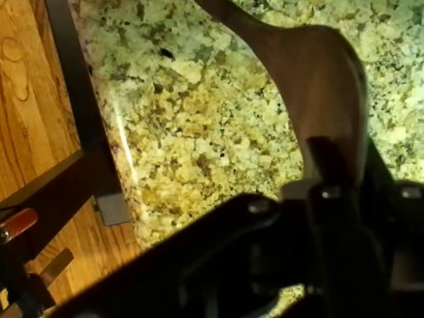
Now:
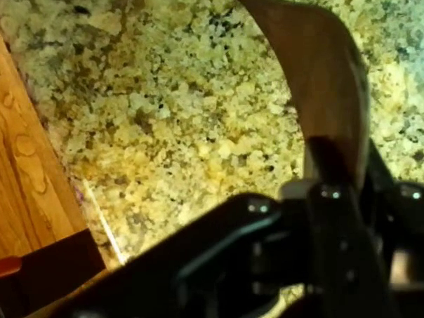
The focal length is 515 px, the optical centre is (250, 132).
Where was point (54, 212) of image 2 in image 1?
[32, 120]
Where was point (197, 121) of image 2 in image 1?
[249, 173]
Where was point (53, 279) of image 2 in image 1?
[49, 217]
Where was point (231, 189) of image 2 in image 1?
hidden
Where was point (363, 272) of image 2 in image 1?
on the gripper
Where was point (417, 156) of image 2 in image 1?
hidden
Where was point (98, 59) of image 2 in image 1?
[173, 101]
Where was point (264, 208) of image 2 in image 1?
on the gripper
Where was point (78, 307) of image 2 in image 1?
on the gripper
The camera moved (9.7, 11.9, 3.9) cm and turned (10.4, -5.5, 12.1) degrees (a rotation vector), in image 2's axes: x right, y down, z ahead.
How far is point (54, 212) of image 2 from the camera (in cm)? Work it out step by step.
Same point in image 1: (32, 120)
Lens distortion: small
Corrected for the turn = (32, 120) rotated by (-10.4, 5.5, -12.1) degrees = (96, 253)
Shift in x = 96 - 54 = 42 px
Pixels from centre = 96 - 250 = -154 px
Depth = (focal length * move right - pixels from centre * move ahead) / shift = (515 * 9.7 - (-154) * 3.9) / 42 = (4995.5 - (-600.6)) / 42 = 5596.1 / 42 = 133.2 cm
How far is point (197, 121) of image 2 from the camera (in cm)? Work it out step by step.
Same point in image 1: (249, 173)
Lens distortion: small
Corrected for the turn = (249, 173) rotated by (-10.4, 5.5, -12.1) degrees = (318, 263)
Shift in y = 263 - 121 = 142 px
Pixels from centre = 263 - 132 = 131 px
Depth = (focal length * move down - pixels from centre * move ahead) / shift = (515 * 11.9 - 131 * 3.9) / 142 = (6128.5 - 510.9) / 142 = 5617.6 / 142 = 39.6 cm
